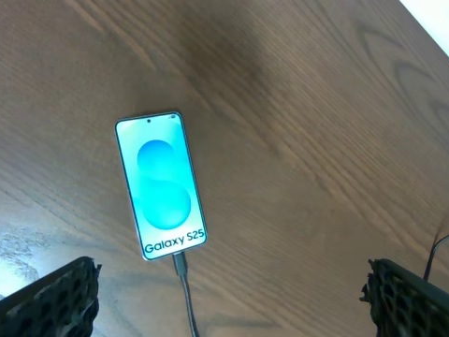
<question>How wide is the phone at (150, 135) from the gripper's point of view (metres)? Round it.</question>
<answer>Maybe 0.07 metres.</answer>
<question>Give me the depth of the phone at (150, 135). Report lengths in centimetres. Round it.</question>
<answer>The phone at (150, 135) sits about 31 centimetres away.</answer>
